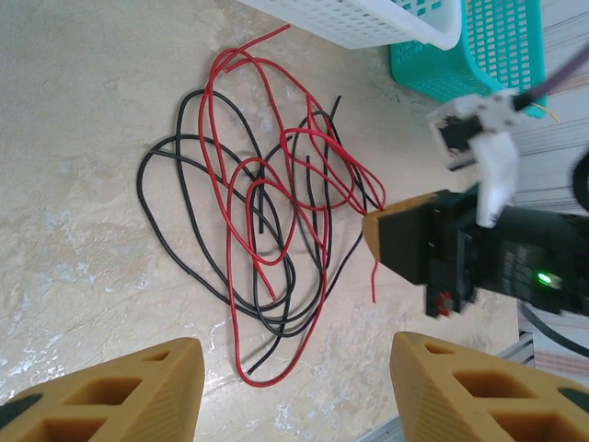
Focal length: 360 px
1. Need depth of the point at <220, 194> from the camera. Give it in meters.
~0.262 meters
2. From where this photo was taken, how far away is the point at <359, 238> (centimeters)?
~37.7 centimeters
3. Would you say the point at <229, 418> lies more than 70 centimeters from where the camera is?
no
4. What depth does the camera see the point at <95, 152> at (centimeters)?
~22.1 centimeters
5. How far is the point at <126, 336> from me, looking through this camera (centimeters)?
~22.6 centimeters
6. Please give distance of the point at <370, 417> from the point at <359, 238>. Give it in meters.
~0.188 meters
